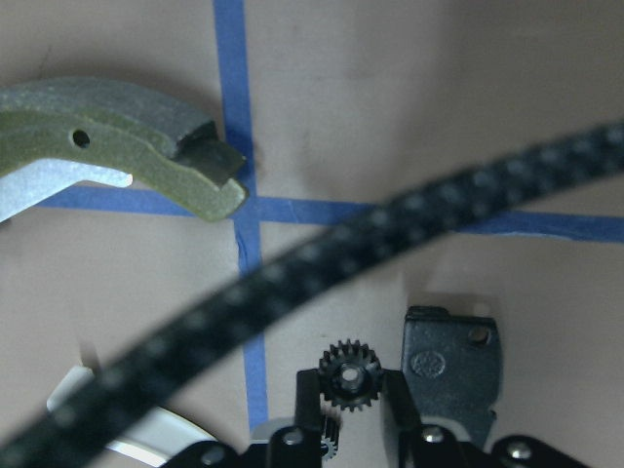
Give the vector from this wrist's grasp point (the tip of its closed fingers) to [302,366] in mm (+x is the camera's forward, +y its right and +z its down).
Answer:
(44, -18, 1)

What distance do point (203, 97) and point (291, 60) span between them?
3.3 cm

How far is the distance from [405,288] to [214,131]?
0.094 meters

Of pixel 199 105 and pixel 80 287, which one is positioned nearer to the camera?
pixel 199 105

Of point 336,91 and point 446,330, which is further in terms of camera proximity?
point 446,330

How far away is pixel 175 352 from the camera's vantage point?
159 mm

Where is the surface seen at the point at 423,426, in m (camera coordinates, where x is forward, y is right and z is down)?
(0.117, 0.028, 0.049)

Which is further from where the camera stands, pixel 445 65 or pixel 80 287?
pixel 80 287

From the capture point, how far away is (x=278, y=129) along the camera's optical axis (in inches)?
6.23

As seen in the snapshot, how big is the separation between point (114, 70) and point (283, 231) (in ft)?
0.269

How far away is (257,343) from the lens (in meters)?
0.202

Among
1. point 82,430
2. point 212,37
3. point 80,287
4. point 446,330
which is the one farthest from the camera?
point 80,287

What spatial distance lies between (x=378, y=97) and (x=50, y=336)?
188 mm

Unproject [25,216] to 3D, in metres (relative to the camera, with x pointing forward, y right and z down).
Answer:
(0.188, -0.120, -0.008)

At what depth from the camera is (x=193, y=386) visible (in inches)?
8.60

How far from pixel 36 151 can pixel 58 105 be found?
0.030m

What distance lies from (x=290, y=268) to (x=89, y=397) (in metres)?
0.071

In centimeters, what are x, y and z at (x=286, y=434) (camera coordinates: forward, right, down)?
(11.4, -0.7, 5.0)

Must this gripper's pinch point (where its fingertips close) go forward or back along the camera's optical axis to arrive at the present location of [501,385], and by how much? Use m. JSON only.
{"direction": "forward", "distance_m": 0.024}

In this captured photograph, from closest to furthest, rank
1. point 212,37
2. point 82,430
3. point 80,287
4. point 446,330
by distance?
point 82,430 → point 212,37 → point 446,330 → point 80,287

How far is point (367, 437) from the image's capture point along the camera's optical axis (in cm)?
12.3

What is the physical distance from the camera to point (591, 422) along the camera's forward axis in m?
0.198

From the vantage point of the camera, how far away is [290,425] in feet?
0.385

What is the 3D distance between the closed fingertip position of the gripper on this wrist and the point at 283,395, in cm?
6.3

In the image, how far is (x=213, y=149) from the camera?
0.497ft

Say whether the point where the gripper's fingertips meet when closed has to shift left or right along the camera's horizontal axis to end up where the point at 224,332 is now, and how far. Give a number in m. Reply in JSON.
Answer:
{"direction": "left", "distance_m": 0.042}

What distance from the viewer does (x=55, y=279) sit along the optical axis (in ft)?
0.657
